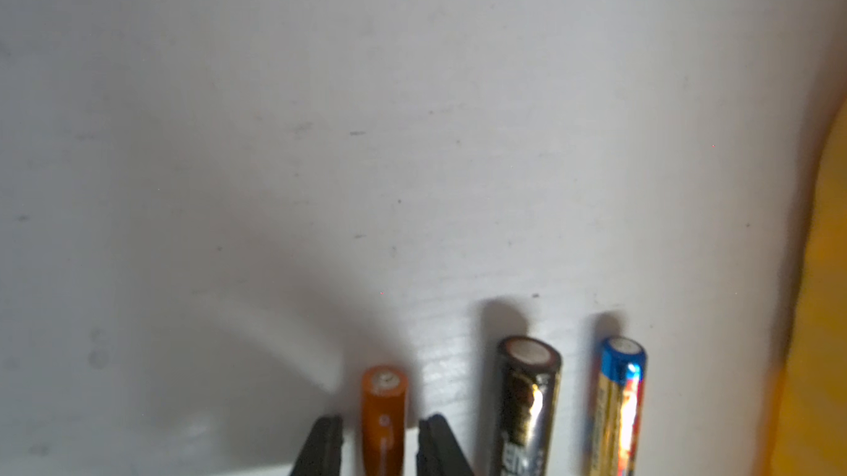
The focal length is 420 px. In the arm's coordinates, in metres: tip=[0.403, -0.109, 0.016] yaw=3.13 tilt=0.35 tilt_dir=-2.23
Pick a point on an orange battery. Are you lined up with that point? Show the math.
Orange battery: at (383, 392)
Where the gripper would land: (383, 431)
Gap right in the picture ~ -0.001 m
Gap up in the picture ~ 0.013 m
Picture right, in the arm's axes = (cos(yaw), sin(yaw)) = (cos(3.13), sin(3.13)) = (-1.000, 0.012)
Picture up, in the arm's axes = (-sin(yaw), cos(yaw)) = (-0.012, -1.000)
Move = gap right * picture right + gap up * picture up = -0.001 * (-1.000, 0.012) + 0.013 * (-0.012, -1.000) = (0.001, -0.013) m
Target = tip + move = (0.403, -0.109) + (0.001, -0.013) = (0.404, -0.122) m
Distance to move = sqrt(0.001**2 + (-0.013)**2) = 0.013 m
Lined up (within 0.02 m)? 0.013 < 0.02, so yes
